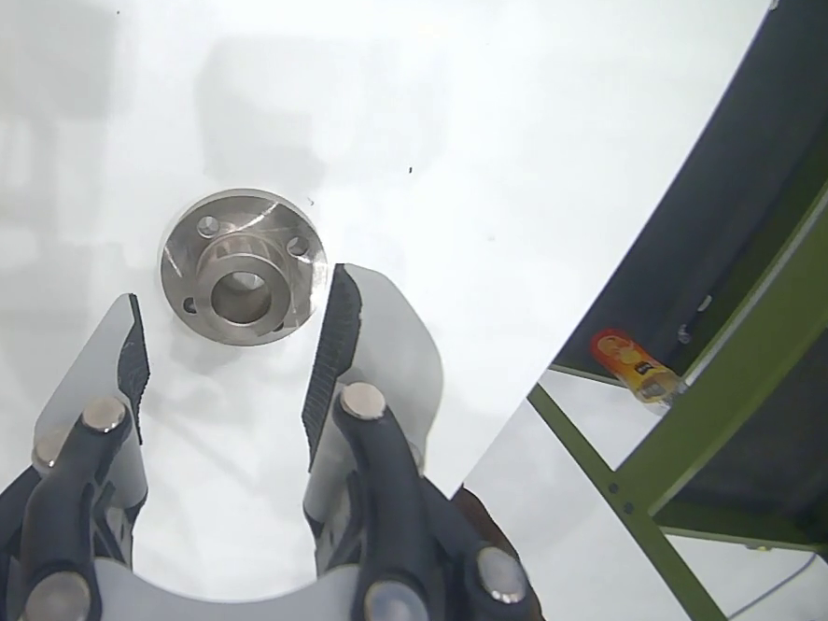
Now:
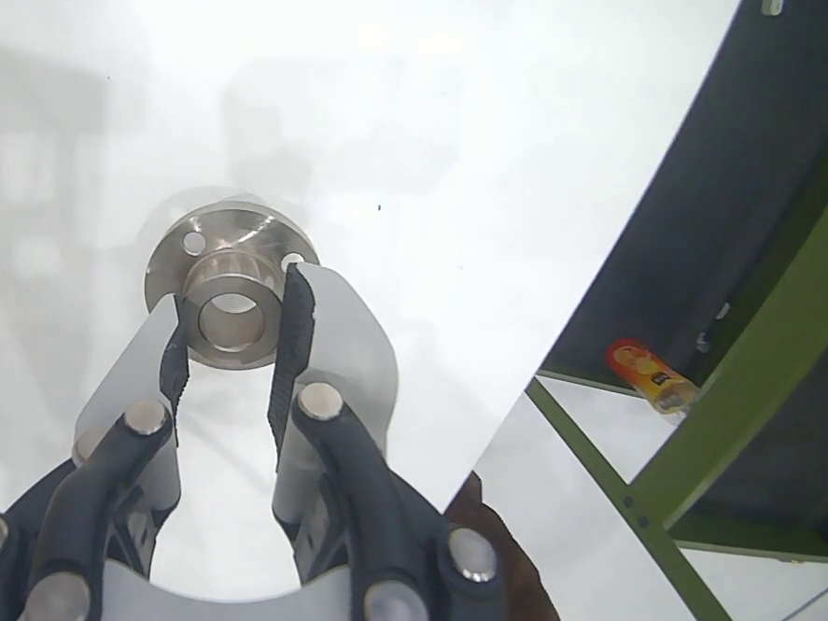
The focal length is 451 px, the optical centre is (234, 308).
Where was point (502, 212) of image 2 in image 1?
[536, 181]
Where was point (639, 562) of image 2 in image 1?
[612, 547]
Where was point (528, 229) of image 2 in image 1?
[561, 200]
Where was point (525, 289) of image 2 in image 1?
[552, 265]
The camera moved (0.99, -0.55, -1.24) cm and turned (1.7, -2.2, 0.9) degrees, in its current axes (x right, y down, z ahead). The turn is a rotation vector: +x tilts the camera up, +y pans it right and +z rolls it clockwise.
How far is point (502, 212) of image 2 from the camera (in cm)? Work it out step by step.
Match in image 1: (536, 181)
Lens distortion: too large to triangulate
Depth ~ 14.5 cm
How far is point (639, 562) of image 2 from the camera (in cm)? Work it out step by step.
Match in image 1: (612, 547)
Lens distortion: too large to triangulate
Depth ~ 115.7 cm
